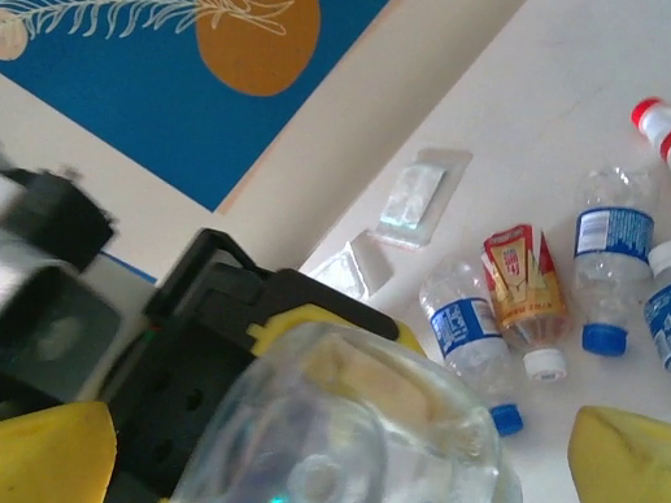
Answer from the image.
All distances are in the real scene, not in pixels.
From the spot at x=52, y=128, how far is the spot at x=120, y=3?

6 inches

How far off is the spot at x=226, y=261 from whoever took this picture?

6 inches

How far away does the spot at x=52, y=128 sit from the point where this was shot?

22 inches

Estimate how far from the lens the spot at x=319, y=35 is.

25 inches

what depth is the spot at x=120, y=3 at

21 inches

Which one is less deep in the scene, the spot at x=435, y=266 or the spot at x=343, y=121?

The spot at x=435, y=266

